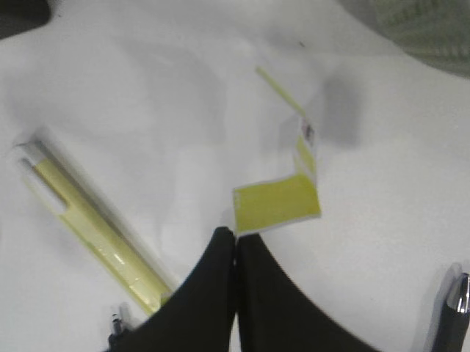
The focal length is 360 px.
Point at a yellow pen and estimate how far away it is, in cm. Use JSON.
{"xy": [64, 199], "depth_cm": 17.1}
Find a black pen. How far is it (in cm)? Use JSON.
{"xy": [454, 319], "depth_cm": 16.1}
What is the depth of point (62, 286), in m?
0.19
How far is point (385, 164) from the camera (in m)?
0.16
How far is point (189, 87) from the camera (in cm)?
16.1
